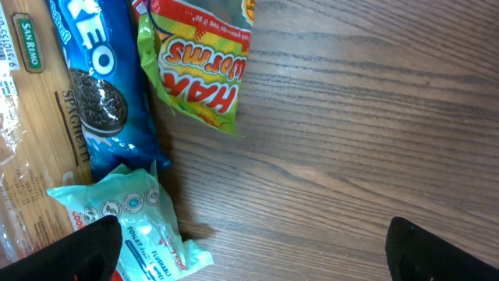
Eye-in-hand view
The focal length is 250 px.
Operator: Which would be closer to the fingertips, the teal packet or the Oreo pack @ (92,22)? Answer in JSON.
Robot: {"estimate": "teal packet"}
